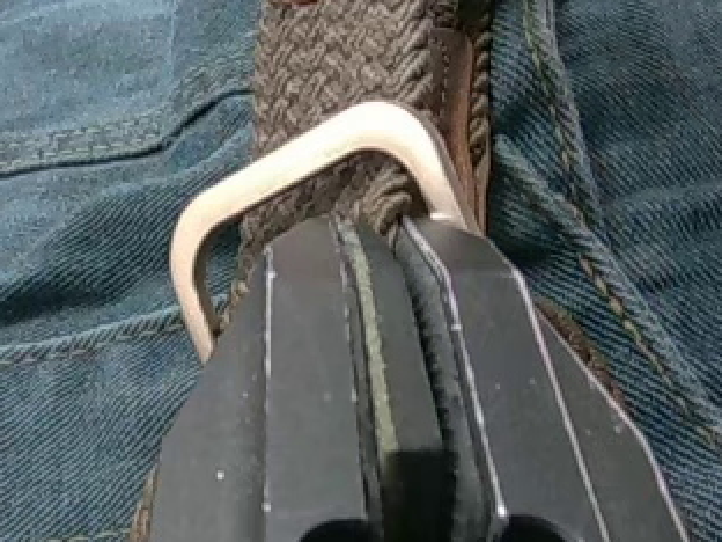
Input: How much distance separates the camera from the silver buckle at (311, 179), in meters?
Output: 0.112
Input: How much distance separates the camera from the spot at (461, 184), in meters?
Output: 0.109
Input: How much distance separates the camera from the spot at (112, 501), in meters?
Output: 0.140
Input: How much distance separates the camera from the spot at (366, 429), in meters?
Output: 0.064
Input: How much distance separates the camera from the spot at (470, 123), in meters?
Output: 0.115
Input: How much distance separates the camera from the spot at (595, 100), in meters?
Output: 0.169
